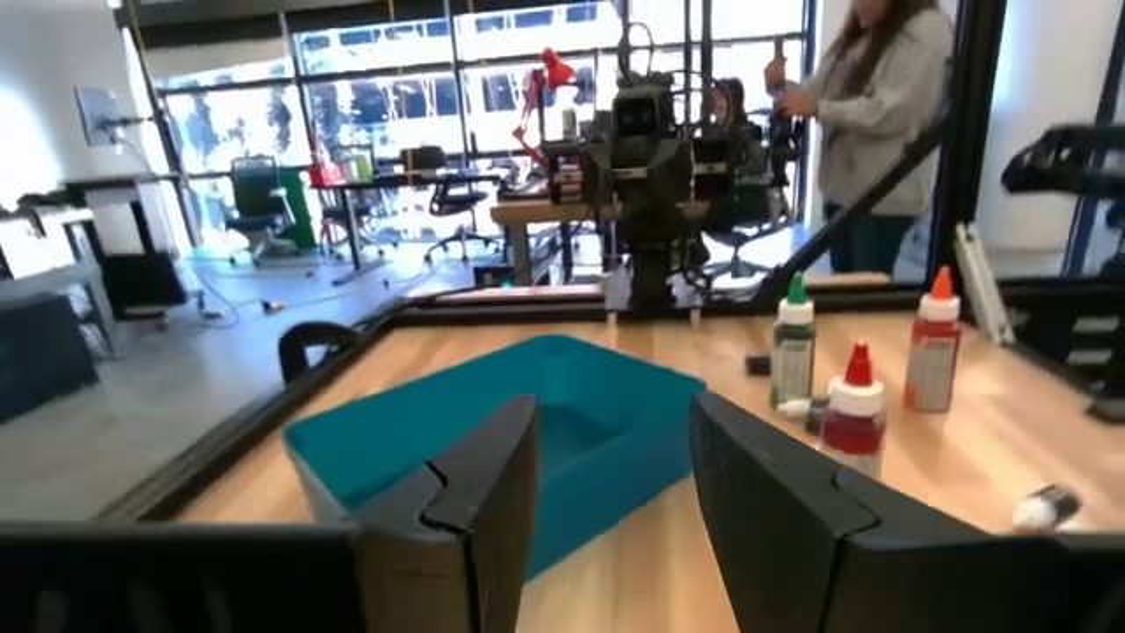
Is more or less of the red bottle at <853, 428> found on the photo's left half than on its right half? Format: JSON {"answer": "less"}
Suppose the planner flips the frame vertically. Which side, left or right, holds the red-orange bottle at <936, 333>? Format: JSON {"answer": "right"}
